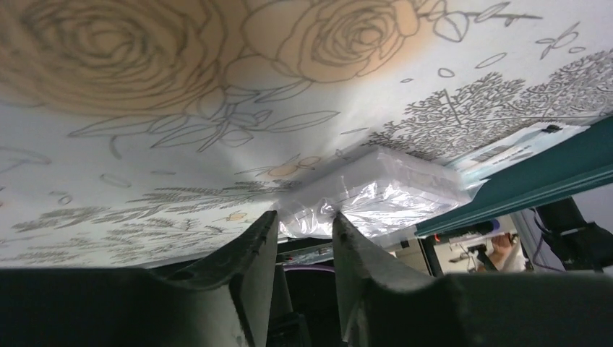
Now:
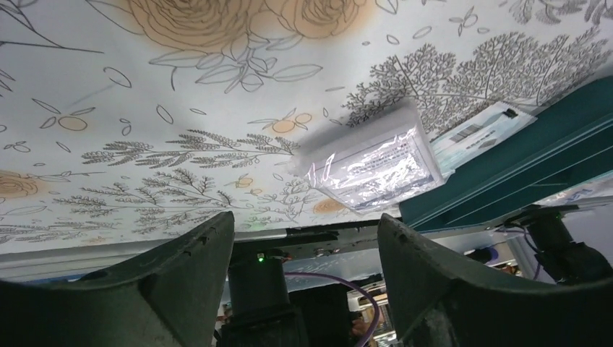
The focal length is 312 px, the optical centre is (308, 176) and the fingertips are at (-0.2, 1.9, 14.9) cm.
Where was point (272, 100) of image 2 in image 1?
[267, 151]
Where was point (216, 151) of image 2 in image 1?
[197, 200]
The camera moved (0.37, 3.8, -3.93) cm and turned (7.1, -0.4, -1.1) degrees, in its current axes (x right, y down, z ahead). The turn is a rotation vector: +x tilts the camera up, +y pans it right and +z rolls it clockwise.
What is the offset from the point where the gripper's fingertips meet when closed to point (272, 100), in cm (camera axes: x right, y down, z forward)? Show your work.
Match in image 1: (267, 151)
Lens distortion: small
Corrected for the turn = (267, 151) rotated by (-7.1, 0.4, 1.1) degrees = (269, 189)
Shift in y = 189 − 100 = 89 px
Pixels from centre = 189 − 176 = 13 px
Depth = (focal length × move down − pixels from centre × move ahead) / shift = (312 × 3.8 − 13 × (-3.93)) / 89 = (1185.6 − (-51.09)) / 89 = 1236.69 / 89 = 13.9 cm
Right of the camera = (x − centre x) × depth / focal length = (272 − 308) × 13.9 / 312 = -1.6 cm
Down from the camera = (y − centre y) × depth / focal length = (100 − 176) × 13.9 / 312 = -3.4 cm
From the fingertips = (right, down, depth) − fingertips = (-1.6, -3.4, 13.9) − (-0.2, 1.9, 14.9) = (-1.4, -5.3, -1.0) cm
Between the fingers? no
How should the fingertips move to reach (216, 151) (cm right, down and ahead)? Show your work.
Match in image 1: (197, 200)
Lens distortion: small
Corrected for the turn = (197, 200) rotated by (-7.1, 0.4, 1.1) degrees = (197, 237)
Shift in y = 237 − 151 = 86 px
Pixels from centre = 237 − 176 = 61 px
Depth = (focal length × move down − pixels from centre × move ahead) / shift = (312 × 3.8 − 61 × (-3.93)) / 86 = (1185.6 − (-239.73)) / 86 = 1425.33 / 86 = 16.6 cm
Right of the camera = (x − centre x) × depth / focal length = (216 − 308) × 16.6 / 312 = -4.9 cm
Down from the camera = (y − centre y) × depth / focal length = (151 − 176) × 16.6 / 312 = -1.3 cm
From the fingertips = (right, down, depth) − fingertips = (-4.9, -1.3, 16.6) − (-0.2, 1.9, 14.9) = (-4.7, -3.2, 1.7) cm
Between the fingers? no
